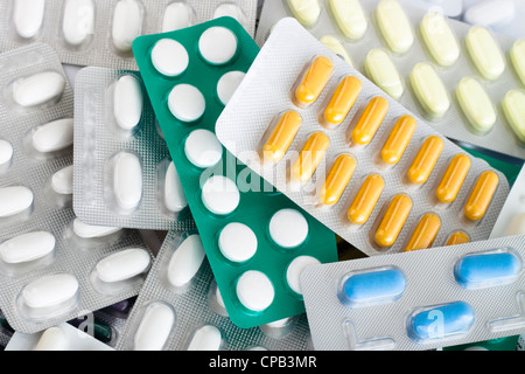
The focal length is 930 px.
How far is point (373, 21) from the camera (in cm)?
26.4
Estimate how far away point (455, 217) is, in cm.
24.2
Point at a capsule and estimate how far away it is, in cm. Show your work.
Position in the image: (337, 179)
Opposite edges: (324, 205), (350, 156)
Apparent size = √((350 - 324)² + (205 - 156)²) = 55 px
Real size ≈ 1.4 cm
Depth = focal length × real size / apparent size = 930 × 1.4 / 55 = 23.7 cm
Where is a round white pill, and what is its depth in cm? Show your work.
Position in the image: (221, 195)
Opposite edges: (208, 179), (232, 210)
Apparent size = √((232 - 208)² + (210 - 179)²) = 39 px
Real size ≈ 1.0 cm
Depth = focal length × real size / apparent size = 930 × 1.0 / 39 = 23.8 cm
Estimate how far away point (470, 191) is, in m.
0.24
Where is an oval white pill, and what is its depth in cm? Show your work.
Position in the image: (186, 261)
Opposite edges: (174, 285), (198, 235)
Apparent size = √((198 - 174)² + (285 - 235)²) = 55 px
Real size ≈ 1.4 cm
Depth = focal length × real size / apparent size = 930 × 1.4 / 55 = 23.7 cm
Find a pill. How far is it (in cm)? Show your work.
Position in the image: (441, 321)
Opposite edges: (408, 330), (475, 314)
Apparent size = √((475 - 408)² + (330 - 314)²) = 69 px
Real size ≈ 1.6 cm
Depth = focal length × real size / apparent size = 930 × 1.6 / 69 = 21.6 cm
